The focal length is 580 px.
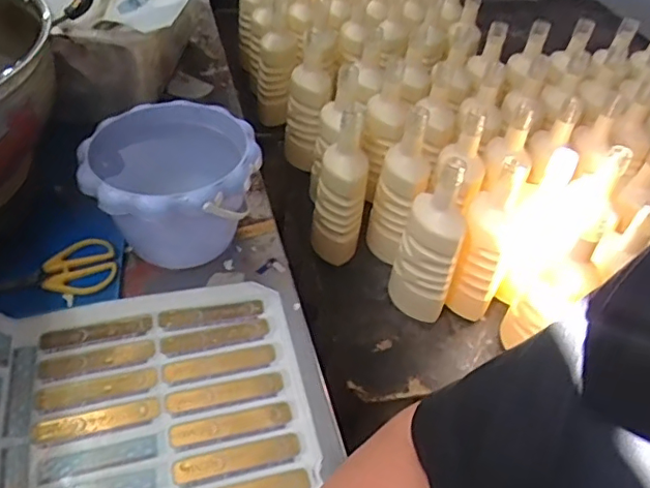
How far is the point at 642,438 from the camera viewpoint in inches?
8.28

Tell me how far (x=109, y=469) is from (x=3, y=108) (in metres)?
0.28

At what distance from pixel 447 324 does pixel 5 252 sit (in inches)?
22.95

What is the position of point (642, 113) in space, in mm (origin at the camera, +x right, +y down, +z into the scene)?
(525, -217, 953)

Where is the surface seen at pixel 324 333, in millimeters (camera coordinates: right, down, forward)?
(-1, 127, 819)

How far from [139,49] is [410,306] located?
19.72 inches

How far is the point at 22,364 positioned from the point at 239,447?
200 millimetres

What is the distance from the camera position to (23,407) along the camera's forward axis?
0.45 meters

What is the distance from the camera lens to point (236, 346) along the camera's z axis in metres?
0.50

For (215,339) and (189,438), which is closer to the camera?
(189,438)

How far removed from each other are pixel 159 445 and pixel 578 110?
75.6cm

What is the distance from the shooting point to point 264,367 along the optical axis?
0.49 meters

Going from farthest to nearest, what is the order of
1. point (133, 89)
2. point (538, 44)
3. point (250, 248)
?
1. point (538, 44)
2. point (133, 89)
3. point (250, 248)

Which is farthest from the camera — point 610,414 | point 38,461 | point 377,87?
point 377,87

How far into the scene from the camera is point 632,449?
8.41 inches

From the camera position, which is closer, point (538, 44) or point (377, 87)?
point (377, 87)

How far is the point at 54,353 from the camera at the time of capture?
49.2cm

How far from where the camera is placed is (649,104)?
96.2cm

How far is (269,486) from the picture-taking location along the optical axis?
1.381 feet

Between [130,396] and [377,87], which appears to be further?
[377,87]

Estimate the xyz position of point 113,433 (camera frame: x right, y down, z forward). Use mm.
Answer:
(-164, 147, 446)

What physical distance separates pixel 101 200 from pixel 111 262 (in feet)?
0.29

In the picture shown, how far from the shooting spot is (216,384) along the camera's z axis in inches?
18.78
